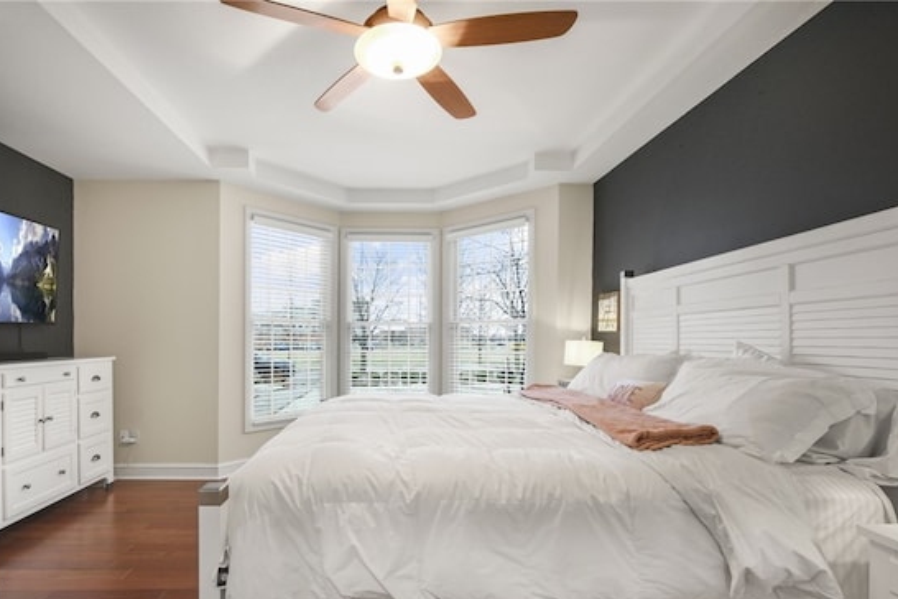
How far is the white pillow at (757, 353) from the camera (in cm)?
242.5
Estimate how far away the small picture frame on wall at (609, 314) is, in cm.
410.2
